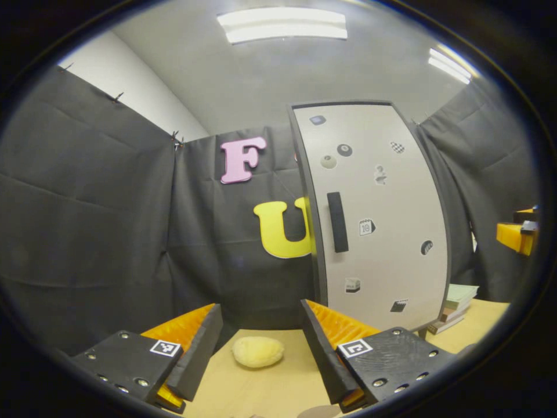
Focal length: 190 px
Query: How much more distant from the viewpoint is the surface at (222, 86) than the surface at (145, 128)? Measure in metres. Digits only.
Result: 0.840
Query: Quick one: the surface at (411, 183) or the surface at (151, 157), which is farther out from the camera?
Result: surface at (151, 157)
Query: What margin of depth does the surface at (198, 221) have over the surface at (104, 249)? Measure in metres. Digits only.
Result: 0.514
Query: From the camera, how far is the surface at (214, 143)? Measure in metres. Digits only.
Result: 1.299
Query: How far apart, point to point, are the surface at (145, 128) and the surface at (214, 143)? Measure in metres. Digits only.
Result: 0.575
